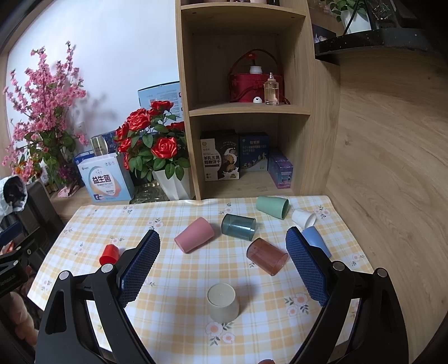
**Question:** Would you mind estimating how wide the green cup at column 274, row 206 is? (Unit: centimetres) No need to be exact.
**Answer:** 6 centimetres or so.

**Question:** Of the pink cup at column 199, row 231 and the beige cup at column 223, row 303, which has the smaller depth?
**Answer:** The beige cup is closer.

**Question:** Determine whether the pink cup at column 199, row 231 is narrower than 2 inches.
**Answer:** no

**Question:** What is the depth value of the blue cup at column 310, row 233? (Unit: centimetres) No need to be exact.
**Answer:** Its depth is about 43 centimetres.

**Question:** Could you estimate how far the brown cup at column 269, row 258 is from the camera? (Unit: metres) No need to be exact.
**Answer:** Depth: 0.38 metres.

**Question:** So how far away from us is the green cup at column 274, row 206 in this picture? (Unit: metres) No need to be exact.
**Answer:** Close to 0.56 metres.

